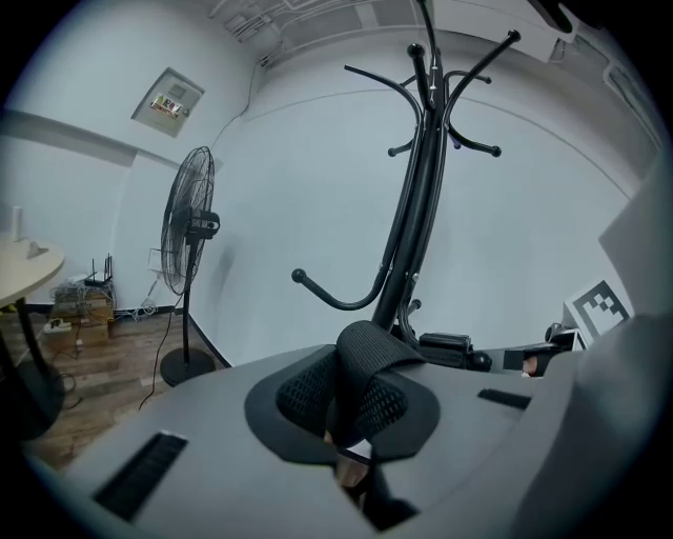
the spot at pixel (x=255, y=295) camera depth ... 35.1in.
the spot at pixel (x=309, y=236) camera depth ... 30.1in.
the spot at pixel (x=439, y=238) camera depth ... 21.8in.
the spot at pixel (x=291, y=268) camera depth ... 31.2in.
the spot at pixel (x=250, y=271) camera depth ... 36.0in.
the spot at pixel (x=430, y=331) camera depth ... 21.4in.
